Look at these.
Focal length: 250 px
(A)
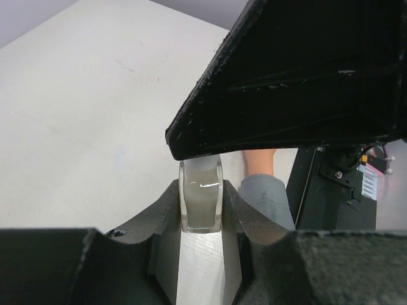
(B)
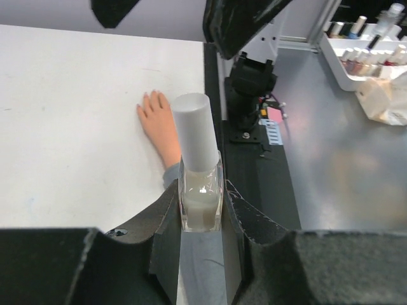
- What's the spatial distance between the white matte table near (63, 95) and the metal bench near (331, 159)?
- 60.0 centimeters
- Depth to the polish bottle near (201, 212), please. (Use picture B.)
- 11.7 centimeters
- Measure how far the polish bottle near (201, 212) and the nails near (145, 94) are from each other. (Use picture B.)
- 49.3 centimeters
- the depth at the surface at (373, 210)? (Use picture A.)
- 45.3 centimeters
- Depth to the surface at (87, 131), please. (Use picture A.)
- 47.4 centimeters
